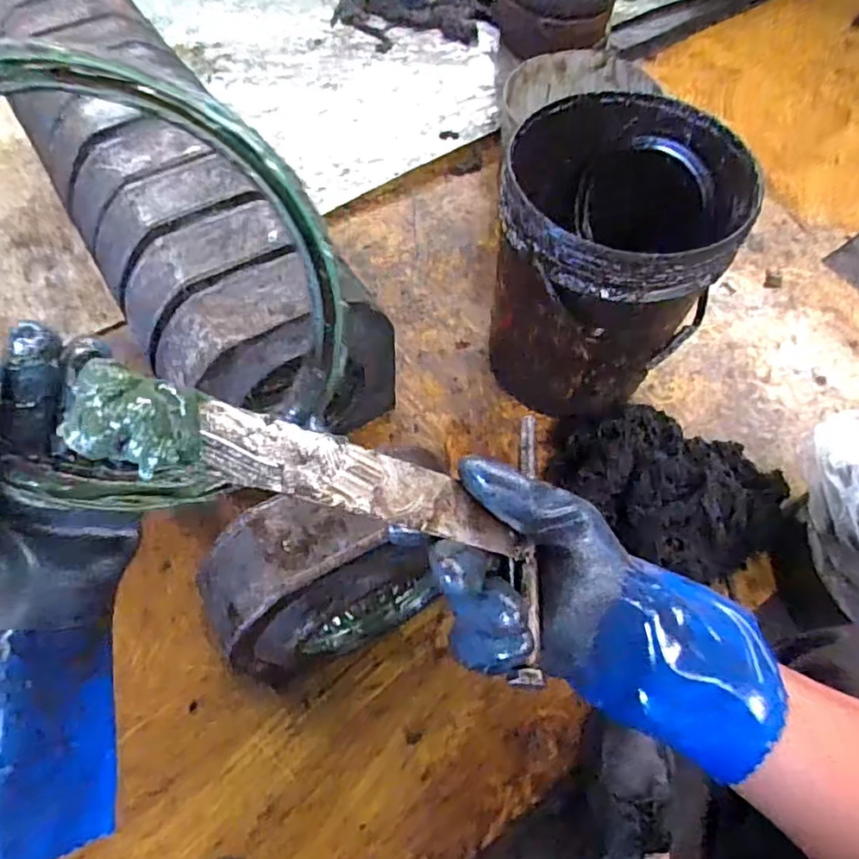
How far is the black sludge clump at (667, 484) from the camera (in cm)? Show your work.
Edge pixels: (553, 438), (774, 532)
True span: about 36.4 cm
Apparent span = sqrt((774 - 553)^2 + (532 - 438)^2) = 240 px
Focal length: about 610 px
Distance = focal length * true span / apparent span = 610 * 36.4 / 240 = 92.5 cm
